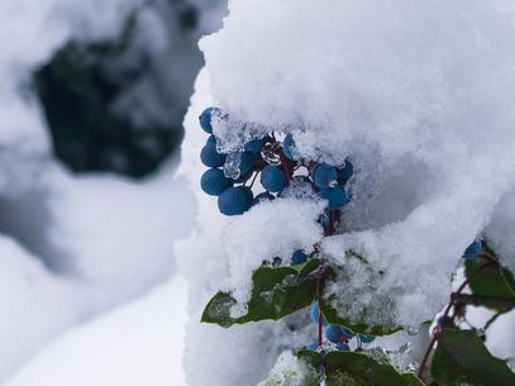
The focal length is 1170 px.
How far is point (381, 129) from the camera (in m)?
0.441
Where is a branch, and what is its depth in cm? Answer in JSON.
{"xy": [511, 303], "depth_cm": 55.1}
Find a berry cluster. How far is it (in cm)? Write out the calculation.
Location: (270, 171)
Opposite edges: (200, 158), (348, 193)
Span in the image = √((348 − 200)² + (193 − 158)²) = 152 px
Physical span ≈ 5.8 cm
Distance from the camera = focal length × physical span ÷ span in the image = 1170 × 5.8 ÷ 152 = 44.6 cm
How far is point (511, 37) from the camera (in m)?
0.446
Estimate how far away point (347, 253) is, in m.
0.438
